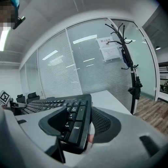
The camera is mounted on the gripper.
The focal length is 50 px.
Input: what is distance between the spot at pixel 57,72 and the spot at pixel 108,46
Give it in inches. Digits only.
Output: 43
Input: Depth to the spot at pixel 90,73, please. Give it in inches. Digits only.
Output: 32
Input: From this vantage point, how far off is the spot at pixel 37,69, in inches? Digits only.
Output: 40
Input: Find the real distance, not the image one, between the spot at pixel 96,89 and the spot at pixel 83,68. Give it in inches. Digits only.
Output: 17
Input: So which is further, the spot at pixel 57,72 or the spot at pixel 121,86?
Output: spot at pixel 57,72
